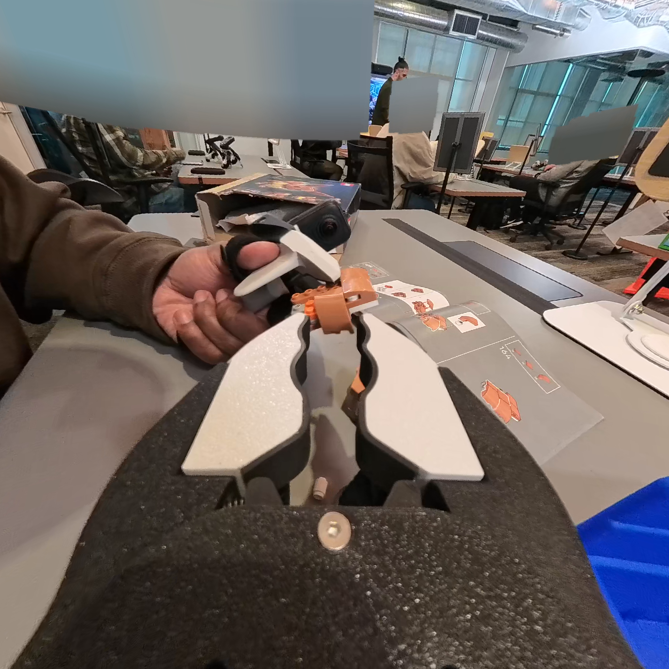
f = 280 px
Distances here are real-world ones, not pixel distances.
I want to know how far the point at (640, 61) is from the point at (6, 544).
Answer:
8610 millimetres
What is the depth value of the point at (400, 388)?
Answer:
86 millimetres
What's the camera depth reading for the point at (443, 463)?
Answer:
66 millimetres
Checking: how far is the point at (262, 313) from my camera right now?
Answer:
228 millimetres
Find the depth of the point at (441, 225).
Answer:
702 millimetres
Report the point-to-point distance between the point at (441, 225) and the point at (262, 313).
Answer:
629 millimetres
